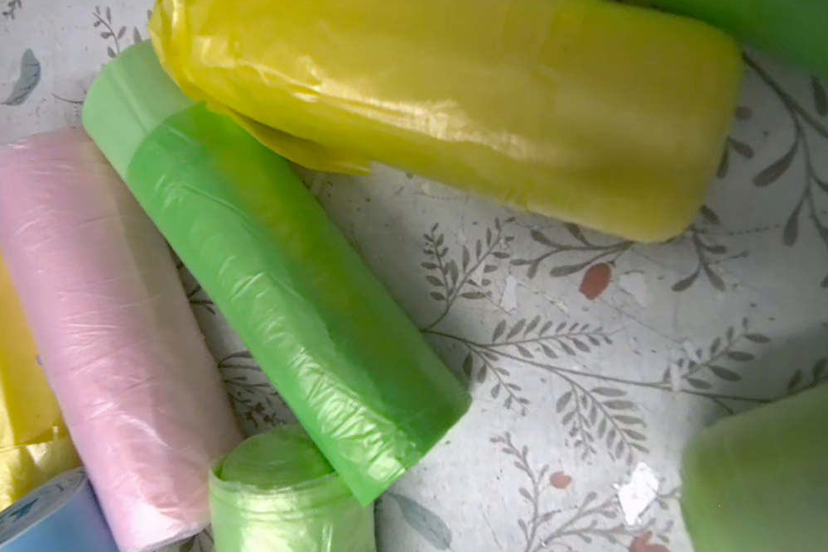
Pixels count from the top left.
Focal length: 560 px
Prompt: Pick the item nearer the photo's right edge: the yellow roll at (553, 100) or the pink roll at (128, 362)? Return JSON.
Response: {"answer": "the yellow roll"}

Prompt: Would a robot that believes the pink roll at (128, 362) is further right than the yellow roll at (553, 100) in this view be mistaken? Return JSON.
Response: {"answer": "yes"}

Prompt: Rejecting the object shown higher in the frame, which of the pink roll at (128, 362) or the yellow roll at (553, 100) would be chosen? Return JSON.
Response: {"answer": "the pink roll"}

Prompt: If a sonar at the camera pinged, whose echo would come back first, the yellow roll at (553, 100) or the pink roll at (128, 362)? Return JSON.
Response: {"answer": "the yellow roll"}

